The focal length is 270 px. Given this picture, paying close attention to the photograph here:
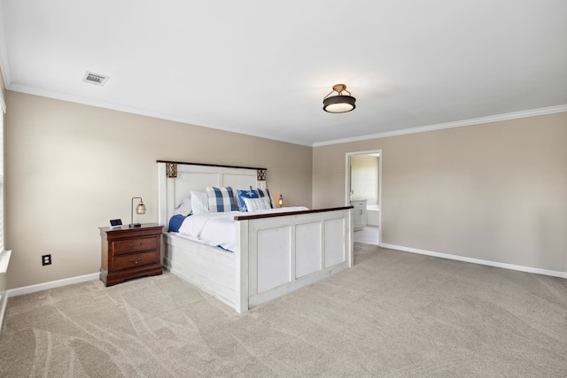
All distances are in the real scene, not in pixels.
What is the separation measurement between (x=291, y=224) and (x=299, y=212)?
0.56ft

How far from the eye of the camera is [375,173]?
28.9 feet

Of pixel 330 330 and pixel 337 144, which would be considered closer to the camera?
pixel 330 330

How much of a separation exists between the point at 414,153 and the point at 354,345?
158 inches

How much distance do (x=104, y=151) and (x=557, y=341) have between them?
4987 millimetres

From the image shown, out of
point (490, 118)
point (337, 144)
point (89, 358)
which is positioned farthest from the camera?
point (337, 144)

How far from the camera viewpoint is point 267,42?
2080mm

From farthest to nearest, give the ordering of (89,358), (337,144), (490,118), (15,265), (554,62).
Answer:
(337,144)
(490,118)
(15,265)
(554,62)
(89,358)

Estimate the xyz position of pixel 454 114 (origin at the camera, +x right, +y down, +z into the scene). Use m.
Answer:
(2.59, -1.13, 4.05)

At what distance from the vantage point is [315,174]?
6645mm

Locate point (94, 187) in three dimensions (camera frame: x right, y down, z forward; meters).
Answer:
(-2.42, -0.02, 3.42)

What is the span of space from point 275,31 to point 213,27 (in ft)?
1.41

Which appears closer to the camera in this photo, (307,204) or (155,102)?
(155,102)

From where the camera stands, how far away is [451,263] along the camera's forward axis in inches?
168

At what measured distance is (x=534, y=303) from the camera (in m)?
2.77

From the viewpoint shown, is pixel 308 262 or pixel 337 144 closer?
pixel 308 262

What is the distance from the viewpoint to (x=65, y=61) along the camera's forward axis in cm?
240

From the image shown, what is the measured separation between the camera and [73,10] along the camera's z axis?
5.59 ft

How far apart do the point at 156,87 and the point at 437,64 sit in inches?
113

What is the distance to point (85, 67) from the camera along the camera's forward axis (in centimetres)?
252

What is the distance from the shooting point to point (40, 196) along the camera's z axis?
3.06 meters

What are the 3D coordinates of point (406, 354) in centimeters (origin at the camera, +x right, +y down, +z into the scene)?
(88, 118, 191)

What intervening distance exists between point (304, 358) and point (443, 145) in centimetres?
432
